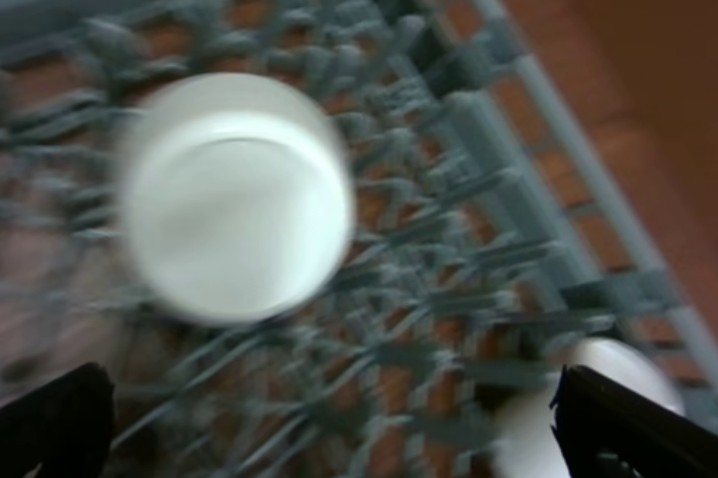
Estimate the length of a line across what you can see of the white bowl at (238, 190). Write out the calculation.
Real size ≈ 10.3 cm
Edges: (236, 74), (236, 323)
Size in the image = 323 - 74 = 249 px
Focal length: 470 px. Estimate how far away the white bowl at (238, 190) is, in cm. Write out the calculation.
Distance from the camera = focal length · real size / size in the image = 470 · 10.3 / 249 = 19.4 cm
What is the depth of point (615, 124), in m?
0.447
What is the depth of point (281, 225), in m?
0.193
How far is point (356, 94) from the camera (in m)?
0.316
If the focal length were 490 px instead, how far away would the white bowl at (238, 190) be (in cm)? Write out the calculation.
Distance from the camera = focal length · real size / size in the image = 490 · 10.3 / 249 = 20.3 cm
